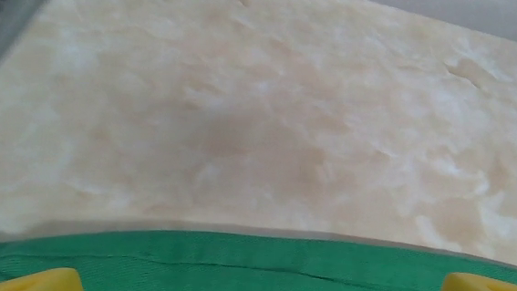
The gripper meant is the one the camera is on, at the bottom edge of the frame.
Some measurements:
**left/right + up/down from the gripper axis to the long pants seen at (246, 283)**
left by 8 mm, then down by 83 mm

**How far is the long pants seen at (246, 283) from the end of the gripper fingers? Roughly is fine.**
~119 mm

